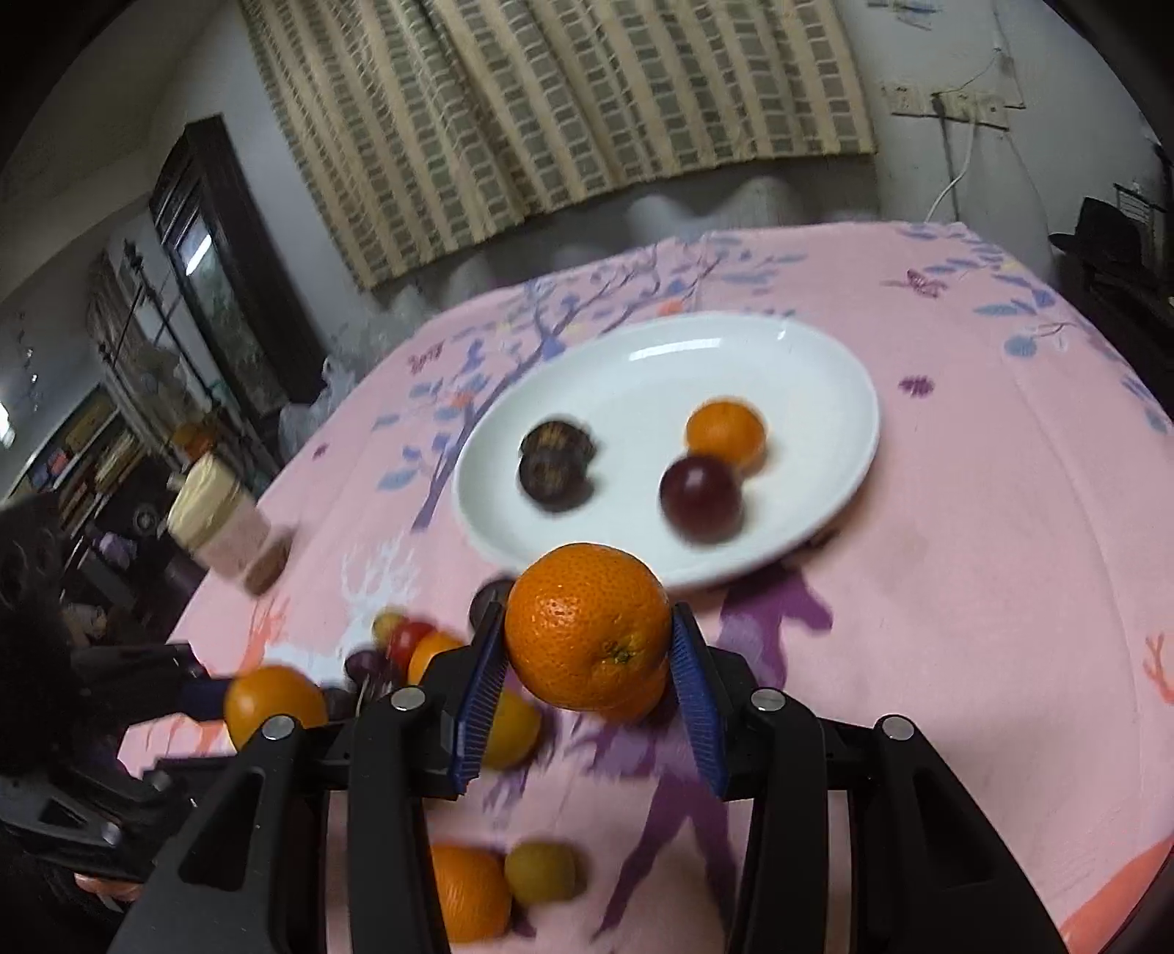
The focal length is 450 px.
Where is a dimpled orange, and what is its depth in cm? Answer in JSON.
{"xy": [588, 635], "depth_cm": 10.0}
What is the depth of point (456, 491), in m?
0.26
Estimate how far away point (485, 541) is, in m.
0.22
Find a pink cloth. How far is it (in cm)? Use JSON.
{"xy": [954, 514], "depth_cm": 16.3}
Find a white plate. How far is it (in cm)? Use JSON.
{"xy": [844, 382], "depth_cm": 22.8}
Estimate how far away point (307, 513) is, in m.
0.40
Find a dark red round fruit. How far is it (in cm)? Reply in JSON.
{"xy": [699, 497], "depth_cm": 18.9}
